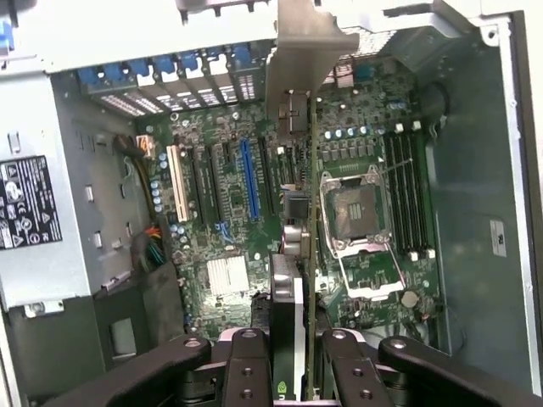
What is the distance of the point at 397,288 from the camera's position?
34.8 cm

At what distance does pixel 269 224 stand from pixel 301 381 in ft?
0.896

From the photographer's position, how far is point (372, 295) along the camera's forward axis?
0.345m

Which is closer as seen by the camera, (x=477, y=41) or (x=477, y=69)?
(x=477, y=41)

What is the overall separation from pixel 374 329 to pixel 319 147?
0.229 metres

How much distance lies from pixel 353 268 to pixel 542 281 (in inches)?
7.19

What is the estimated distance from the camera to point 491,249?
0.286 metres

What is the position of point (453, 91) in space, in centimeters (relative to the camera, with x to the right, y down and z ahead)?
(17.3, -11.0, 31.3)

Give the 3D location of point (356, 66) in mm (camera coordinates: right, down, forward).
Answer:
(94, -154, 362)

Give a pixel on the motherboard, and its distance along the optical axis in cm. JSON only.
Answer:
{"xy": [229, 204], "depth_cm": 38.8}

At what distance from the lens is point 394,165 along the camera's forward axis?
0.385 metres

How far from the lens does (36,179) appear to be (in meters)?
0.239

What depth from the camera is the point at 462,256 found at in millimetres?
339

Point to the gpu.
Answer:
(296, 255)

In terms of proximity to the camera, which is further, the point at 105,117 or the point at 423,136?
the point at 423,136

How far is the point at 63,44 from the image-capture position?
0.758ft

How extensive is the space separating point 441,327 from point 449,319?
2.3 cm

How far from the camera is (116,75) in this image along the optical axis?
0.263 m

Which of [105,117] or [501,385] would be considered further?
[105,117]
